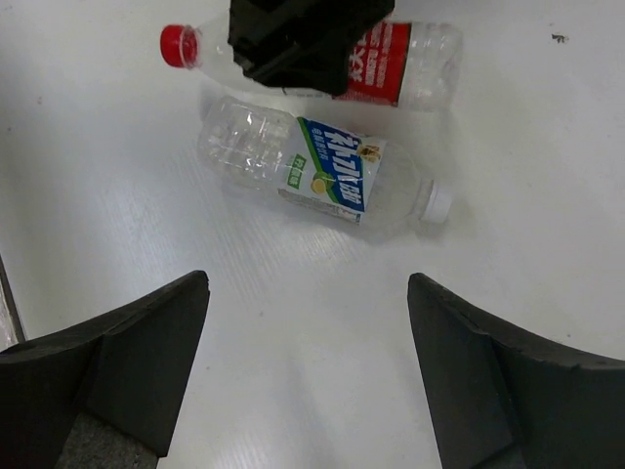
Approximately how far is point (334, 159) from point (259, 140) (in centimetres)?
6.2

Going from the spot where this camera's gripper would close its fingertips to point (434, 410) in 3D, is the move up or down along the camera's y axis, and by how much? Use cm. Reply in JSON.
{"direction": "down", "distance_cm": 3.4}

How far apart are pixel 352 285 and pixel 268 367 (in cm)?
9.6

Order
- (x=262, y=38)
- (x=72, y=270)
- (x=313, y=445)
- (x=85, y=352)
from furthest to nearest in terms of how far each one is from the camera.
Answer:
(x=72, y=270) > (x=313, y=445) > (x=262, y=38) > (x=85, y=352)

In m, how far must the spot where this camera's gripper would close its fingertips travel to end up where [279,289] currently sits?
0.179

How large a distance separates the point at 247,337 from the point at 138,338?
0.234 metres

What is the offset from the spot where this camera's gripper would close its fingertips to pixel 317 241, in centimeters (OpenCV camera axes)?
(0.3, -1.0, 18.0)

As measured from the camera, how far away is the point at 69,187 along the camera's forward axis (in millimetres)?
354

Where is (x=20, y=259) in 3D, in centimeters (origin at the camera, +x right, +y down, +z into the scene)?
(-27.4, 2.5, 34.4)

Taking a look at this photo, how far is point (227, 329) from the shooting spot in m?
0.320

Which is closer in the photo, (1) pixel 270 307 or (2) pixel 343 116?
(1) pixel 270 307

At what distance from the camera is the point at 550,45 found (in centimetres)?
34.9

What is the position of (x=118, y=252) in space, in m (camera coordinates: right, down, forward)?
(-0.180, 0.019, 0.339)

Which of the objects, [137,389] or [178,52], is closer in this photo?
[137,389]

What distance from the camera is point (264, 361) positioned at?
1.029 feet

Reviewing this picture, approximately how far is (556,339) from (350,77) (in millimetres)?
260

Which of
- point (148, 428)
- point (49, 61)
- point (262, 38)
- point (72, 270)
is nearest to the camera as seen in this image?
point (148, 428)

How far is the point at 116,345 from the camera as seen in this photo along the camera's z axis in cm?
8.4

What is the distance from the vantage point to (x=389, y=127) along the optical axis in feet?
1.130

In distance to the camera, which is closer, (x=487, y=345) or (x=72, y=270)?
(x=487, y=345)

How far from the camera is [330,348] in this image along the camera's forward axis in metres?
0.312

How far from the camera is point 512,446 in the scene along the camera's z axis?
69mm

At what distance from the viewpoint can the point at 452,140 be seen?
0.338m

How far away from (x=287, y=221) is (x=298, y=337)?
0.098 meters

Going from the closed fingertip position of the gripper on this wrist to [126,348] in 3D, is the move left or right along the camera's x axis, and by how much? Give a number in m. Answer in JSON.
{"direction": "left", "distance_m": 0.039}

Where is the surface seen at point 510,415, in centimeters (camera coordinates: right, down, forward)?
(3.4, 3.3, 6.8)

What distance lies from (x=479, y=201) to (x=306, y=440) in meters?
0.242
